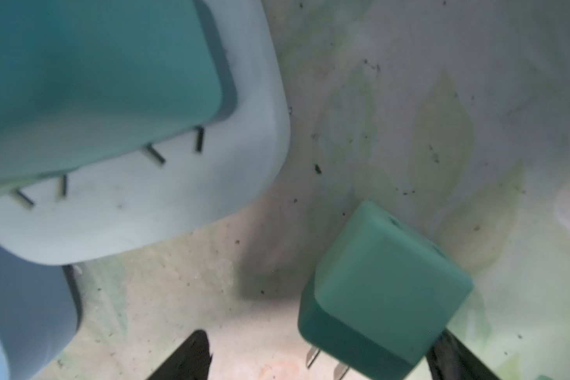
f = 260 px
Depth aside, aligning with the green plug needs a move of 0.9 inches right and 1.0 inches up.
